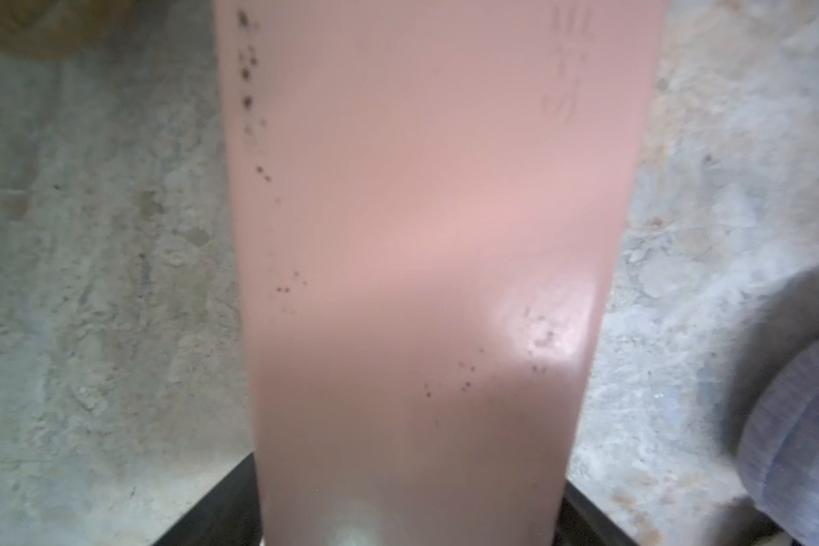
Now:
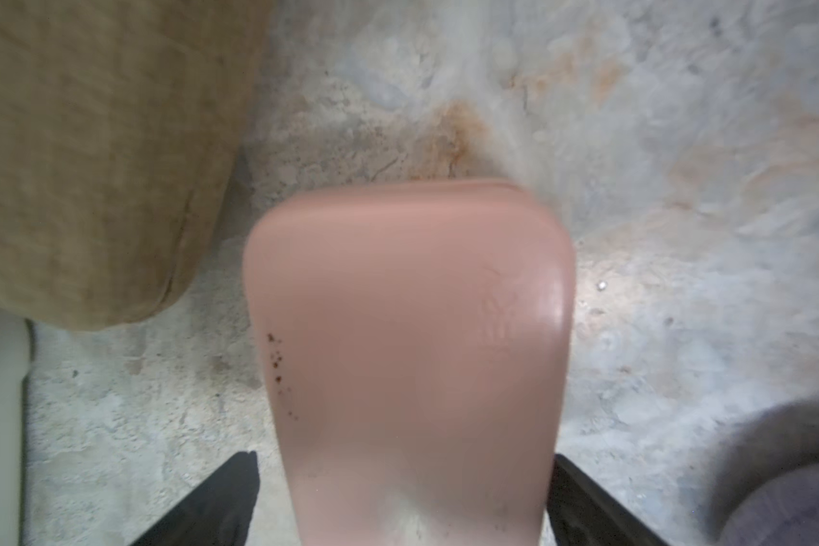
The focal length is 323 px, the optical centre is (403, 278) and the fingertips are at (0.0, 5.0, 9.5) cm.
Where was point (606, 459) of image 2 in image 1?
[625, 346]
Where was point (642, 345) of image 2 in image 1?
[677, 190]
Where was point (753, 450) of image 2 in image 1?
[774, 329]
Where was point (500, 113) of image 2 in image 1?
out of view
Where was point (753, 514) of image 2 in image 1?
[788, 388]
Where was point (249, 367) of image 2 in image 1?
[192, 210]
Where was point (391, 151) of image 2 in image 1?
out of view
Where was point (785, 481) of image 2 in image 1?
[818, 346]
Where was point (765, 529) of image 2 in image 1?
[806, 397]
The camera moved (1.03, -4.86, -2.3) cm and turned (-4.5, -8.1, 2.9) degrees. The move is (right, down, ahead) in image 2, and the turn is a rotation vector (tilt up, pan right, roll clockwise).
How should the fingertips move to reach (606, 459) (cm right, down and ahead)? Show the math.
Match in image 1: (625, 346)
Lens distortion: small
With the camera's turn undone = (625, 346) rotated by (4.5, 8.1, -2.9) degrees = (699, 313)
Parallax in y = 313 − 459 = -146 px
Pixels from centre = 313 − 278 = 35 px
Depth = (focal length × move down − pixels from centre × move ahead) ÷ parallax = (323 × (-4.86) − 35 × (-2.3)) ÷ (-146) = (-1569.78 − (-80.5)) ÷ (-146) = -1489.28 ÷ (-146) = 10.2 cm
Right of the camera ≈ 6.4 cm
Down from the camera ≈ 5.3 cm
Offset = (right, down, depth) − fingertips = (6.4, 5.3, 10.2) − (0.0, 5.0, 9.5) = (6.4, 0.3, 0.7) cm
Between the fingers? no
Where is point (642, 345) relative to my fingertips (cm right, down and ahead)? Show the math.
Match in image 1: (677, 190)
Lens distortion: small
With the camera's turn undone = (677, 190) rotated by (4.5, 8.1, -2.9) degrees = (771, 129)
Parallax in y = 129 − 345 = -216 px
Pixels from centre = 129 − 278 = -149 px
Depth = (focal length × move down − pixels from centre × move ahead) ÷ parallax = (323 × (-4.86) − (-149) × (-2.3)) ÷ (-216) = (-1569.78 − 342.7) ÷ (-216) = -1912.48 ÷ (-216) = 8.9 cm
Right of the camera = (x − centre x) × depth ÷ focal length = (642 − 403) × 8.9 ÷ 323 = 6.6 cm
Down from the camera = (y − centre y) × depth ÷ focal length = (345 − 278) × 8.9 ÷ 323 = 1.8 cm
Offset = (right, down, depth) − fingertips = (6.6, 1.8, 8.9) − (0.0, 5.0, 9.5) = (6.6, -3.2, -0.6) cm
Between the fingers? no
